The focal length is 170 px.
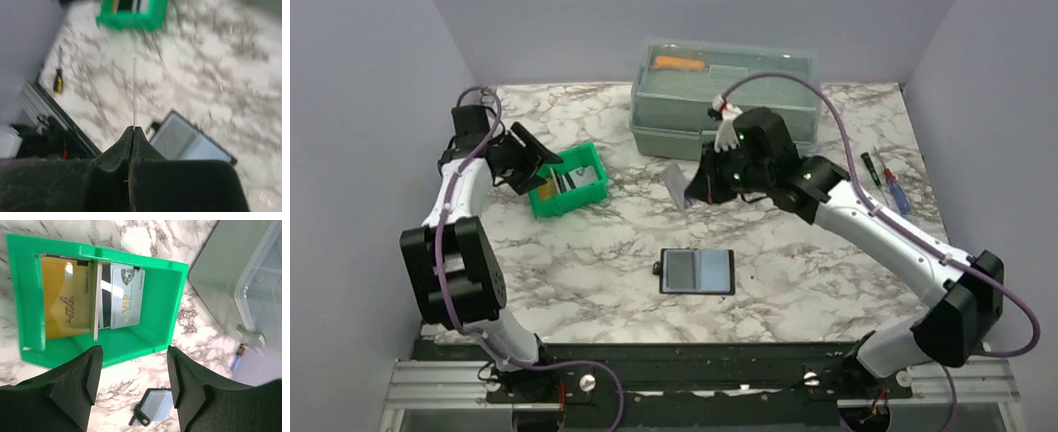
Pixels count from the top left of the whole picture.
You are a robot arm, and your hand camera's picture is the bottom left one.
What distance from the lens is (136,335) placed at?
26.1cm

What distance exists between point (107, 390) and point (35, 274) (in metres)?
0.244

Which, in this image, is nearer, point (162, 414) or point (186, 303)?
point (186, 303)

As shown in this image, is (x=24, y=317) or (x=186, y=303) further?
(x=186, y=303)

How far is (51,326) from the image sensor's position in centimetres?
19.5

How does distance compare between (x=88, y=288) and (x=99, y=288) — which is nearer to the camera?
(x=99, y=288)

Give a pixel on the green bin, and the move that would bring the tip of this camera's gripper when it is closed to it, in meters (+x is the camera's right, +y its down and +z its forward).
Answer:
[132,262], offset (-0.003, -0.081, 0.013)

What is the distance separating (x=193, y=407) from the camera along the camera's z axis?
0.078 meters

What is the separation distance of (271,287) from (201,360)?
0.351 m

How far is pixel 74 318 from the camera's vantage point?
0.206 metres

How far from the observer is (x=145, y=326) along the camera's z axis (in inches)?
10.80

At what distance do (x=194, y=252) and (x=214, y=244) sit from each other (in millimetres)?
39

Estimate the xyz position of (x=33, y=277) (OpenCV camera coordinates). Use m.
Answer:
(-0.092, -0.042, 0.144)

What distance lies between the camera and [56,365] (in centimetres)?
16.9

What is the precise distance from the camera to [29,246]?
0.434 ft

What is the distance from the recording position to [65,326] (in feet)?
0.669

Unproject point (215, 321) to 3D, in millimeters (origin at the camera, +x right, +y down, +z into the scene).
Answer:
(213, -21, 505)

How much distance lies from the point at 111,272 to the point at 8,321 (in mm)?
128
